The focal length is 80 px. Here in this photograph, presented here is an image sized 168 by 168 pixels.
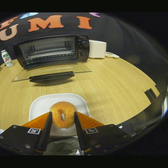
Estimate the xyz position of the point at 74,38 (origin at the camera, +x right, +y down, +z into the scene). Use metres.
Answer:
(-0.026, -0.251, 0.305)

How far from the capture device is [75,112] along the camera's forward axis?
13.6 centimetres

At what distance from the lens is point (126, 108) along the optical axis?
0.202 metres

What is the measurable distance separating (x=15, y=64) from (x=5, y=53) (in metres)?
0.147

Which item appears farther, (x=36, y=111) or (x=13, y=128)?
(x=36, y=111)

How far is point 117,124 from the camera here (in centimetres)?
16.2

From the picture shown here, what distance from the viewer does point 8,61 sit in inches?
14.10

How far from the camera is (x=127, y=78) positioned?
332 mm

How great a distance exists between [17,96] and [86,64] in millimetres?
362

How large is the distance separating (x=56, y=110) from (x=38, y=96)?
11.6cm

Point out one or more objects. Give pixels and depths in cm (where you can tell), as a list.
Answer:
- white plate (42, 102): 18.8 cm
- toaster oven (52, 50)
- bagel (63, 114)

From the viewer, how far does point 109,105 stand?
0.206 m

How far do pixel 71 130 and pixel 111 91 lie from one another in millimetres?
187

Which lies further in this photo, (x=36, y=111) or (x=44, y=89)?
(x=44, y=89)

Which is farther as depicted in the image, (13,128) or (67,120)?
(67,120)

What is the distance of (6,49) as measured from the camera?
18.12 inches

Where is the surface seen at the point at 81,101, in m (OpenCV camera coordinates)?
(-0.004, 0.053, 0.206)

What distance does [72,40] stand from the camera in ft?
1.099
